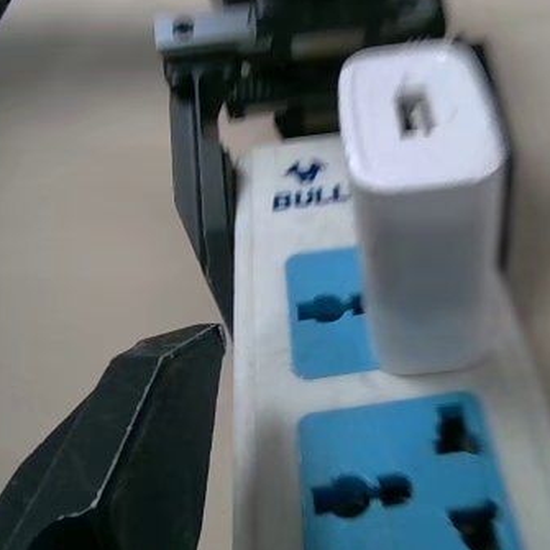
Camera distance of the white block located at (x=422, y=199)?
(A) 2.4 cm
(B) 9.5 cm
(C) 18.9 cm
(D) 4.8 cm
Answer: B
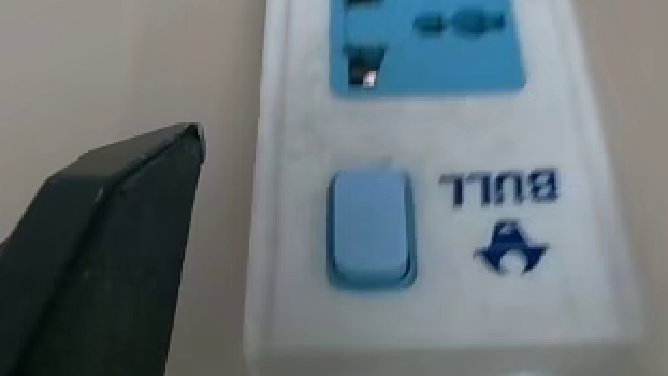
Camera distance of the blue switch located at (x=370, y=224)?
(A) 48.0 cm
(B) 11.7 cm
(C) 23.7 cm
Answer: B
